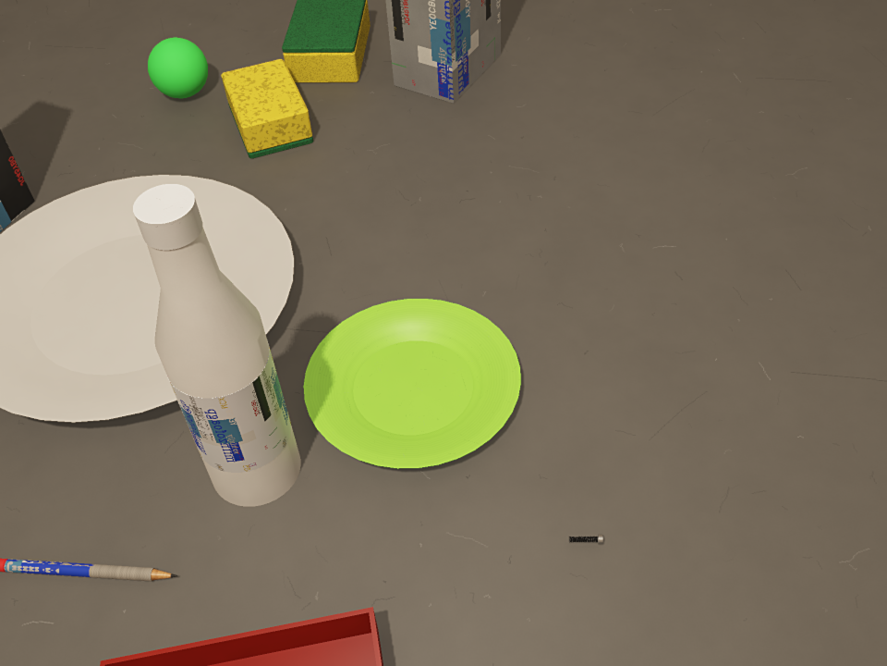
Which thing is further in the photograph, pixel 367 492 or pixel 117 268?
pixel 117 268

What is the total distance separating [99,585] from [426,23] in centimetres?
55.0

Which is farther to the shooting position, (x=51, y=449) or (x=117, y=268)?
(x=117, y=268)

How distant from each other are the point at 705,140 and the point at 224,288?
20.31 inches

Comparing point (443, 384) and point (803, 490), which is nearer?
point (803, 490)

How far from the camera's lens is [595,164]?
0.83 meters

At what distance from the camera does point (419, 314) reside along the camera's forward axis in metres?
0.70

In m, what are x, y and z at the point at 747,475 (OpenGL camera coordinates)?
(0.198, -0.093, -0.606)

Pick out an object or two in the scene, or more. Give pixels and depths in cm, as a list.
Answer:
- ball (177,67): 88.3 cm
- plate (412,383): 66.5 cm

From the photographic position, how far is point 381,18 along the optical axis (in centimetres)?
101.0

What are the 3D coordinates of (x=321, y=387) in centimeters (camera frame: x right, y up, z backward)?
(-8.5, -3.8, -65.7)

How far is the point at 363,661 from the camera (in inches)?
20.97

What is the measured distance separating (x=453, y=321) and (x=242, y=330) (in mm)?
218

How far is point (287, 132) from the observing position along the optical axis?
0.85 meters

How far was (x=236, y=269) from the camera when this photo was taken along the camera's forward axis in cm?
74.8

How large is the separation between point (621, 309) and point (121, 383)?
37.3 centimetres

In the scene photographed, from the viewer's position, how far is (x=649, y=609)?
549 millimetres

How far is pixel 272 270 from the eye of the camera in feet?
2.40
